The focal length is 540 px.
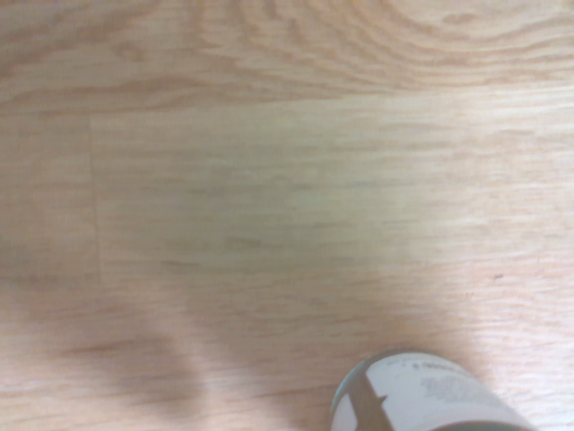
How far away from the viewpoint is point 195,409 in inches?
6.56

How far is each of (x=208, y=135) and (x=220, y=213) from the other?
2.4 centimetres

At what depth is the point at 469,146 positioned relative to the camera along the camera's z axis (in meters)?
0.168

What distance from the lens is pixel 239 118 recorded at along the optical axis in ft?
0.543

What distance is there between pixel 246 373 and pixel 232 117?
7.8 centimetres

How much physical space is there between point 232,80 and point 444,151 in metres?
0.068

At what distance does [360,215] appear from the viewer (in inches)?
6.58

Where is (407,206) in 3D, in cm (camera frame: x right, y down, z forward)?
(3.7, -0.1, 16.7)

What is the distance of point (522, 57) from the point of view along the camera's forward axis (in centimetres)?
16.7

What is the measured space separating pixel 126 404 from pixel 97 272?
0.041 m

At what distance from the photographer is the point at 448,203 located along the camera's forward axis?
16.8 cm

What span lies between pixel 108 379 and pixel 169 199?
57mm

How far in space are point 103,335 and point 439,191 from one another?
4.37 inches

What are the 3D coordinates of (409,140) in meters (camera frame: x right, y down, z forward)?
(0.037, -0.021, 0.167)

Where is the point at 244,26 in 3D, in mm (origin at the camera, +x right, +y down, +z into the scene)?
(-13, -56, 165)

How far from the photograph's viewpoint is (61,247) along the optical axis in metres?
0.165

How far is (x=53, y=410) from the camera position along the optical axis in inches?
6.52

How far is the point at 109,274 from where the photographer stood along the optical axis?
0.542 feet
